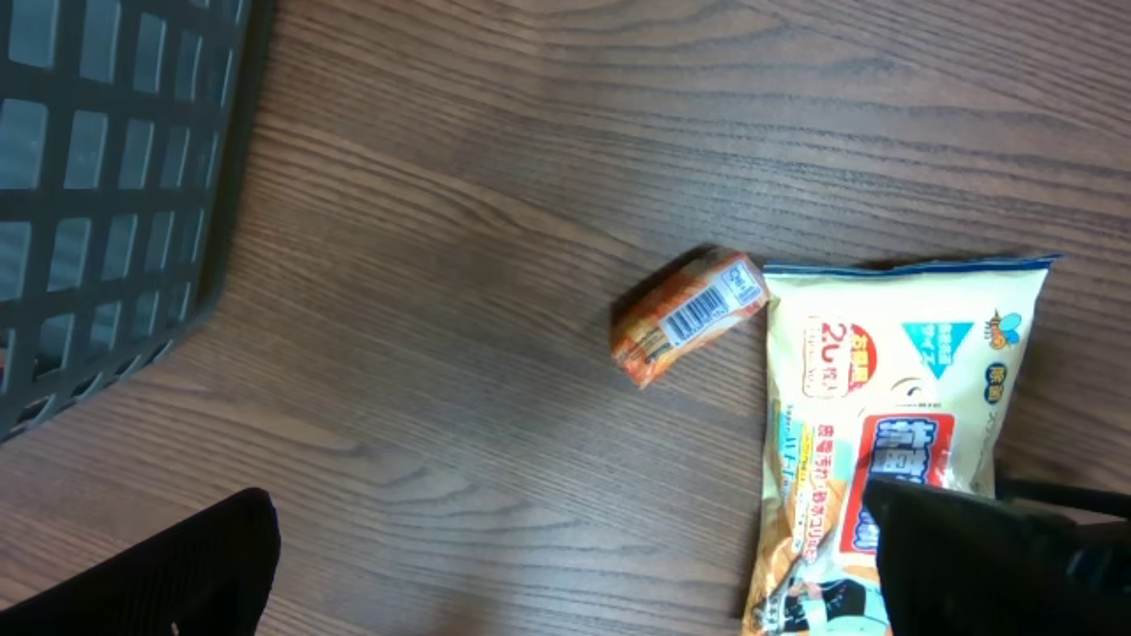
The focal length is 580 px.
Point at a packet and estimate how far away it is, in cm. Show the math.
Location: (713, 294)
Opposite edges: (616, 359), (754, 267)
Span in the image = √((754 - 616)² + (359 - 267)²) = 166 px
Actual span ≈ 7.3 cm
Depth = focal length × actual span / span in the image = 580 × 7.3 / 166 = 25.5 cm
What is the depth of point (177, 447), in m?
0.343
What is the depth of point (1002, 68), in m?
0.271
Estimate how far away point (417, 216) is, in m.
0.305
